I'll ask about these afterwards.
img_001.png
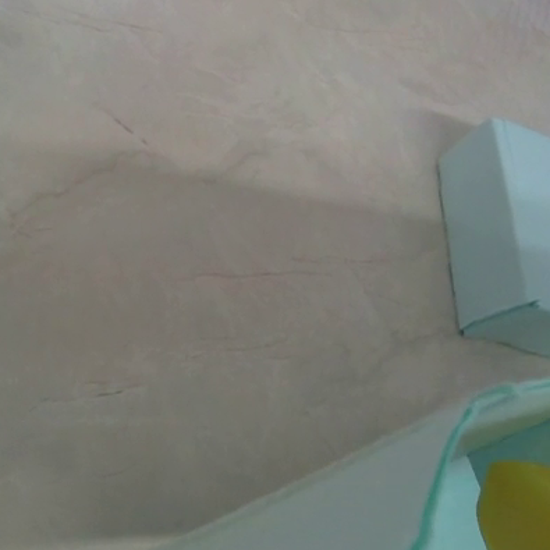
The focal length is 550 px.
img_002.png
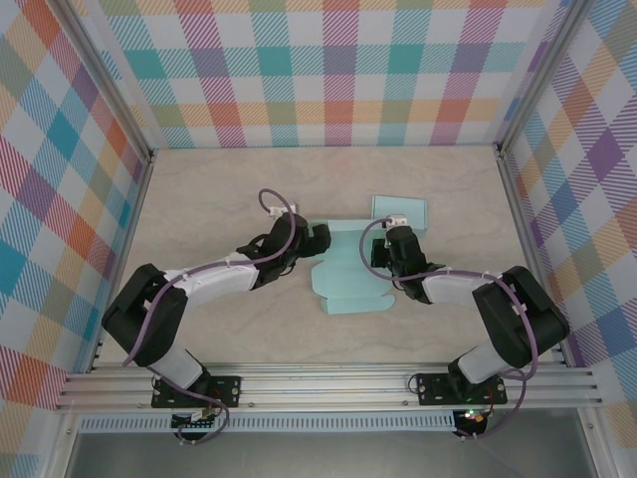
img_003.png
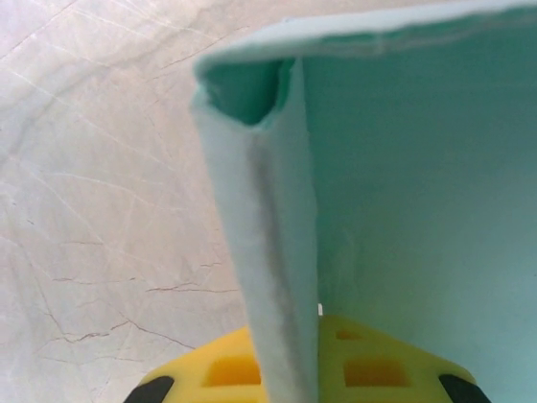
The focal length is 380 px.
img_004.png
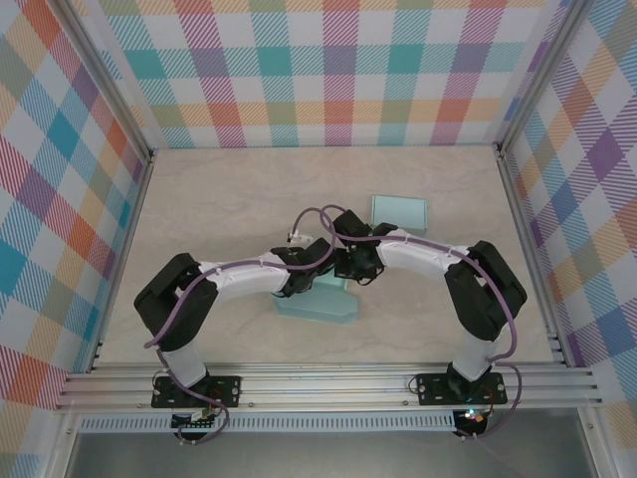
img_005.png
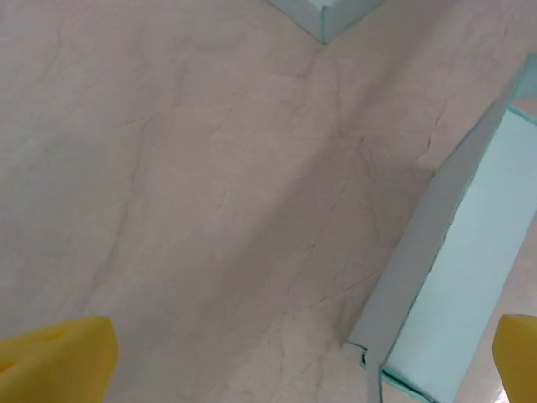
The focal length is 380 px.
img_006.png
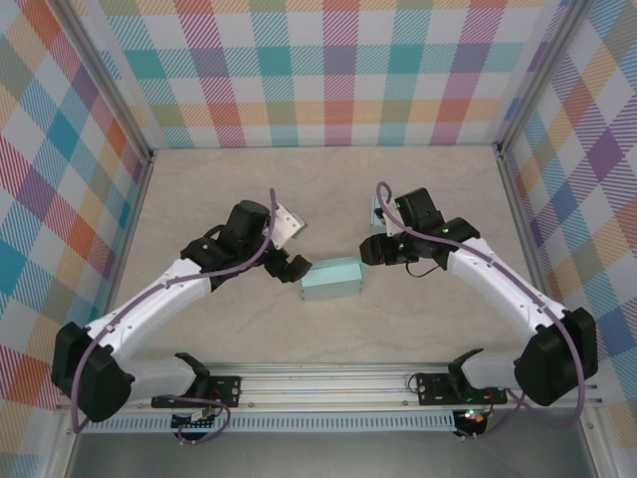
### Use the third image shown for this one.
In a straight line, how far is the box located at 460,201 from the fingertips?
~0.066 metres

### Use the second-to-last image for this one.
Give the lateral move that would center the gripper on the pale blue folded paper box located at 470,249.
Right: 0.078 metres

